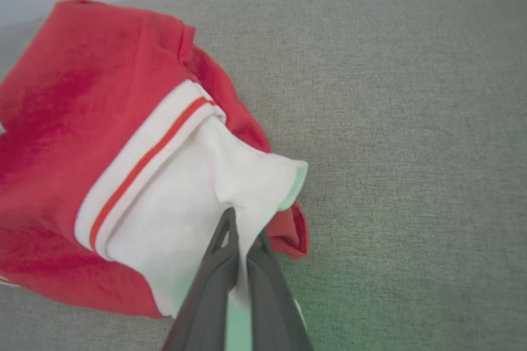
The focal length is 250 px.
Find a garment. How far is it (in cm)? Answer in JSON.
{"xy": [111, 144], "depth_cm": 9.7}
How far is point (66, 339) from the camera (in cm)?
13.7
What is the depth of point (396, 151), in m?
0.14
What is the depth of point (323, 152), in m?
0.15
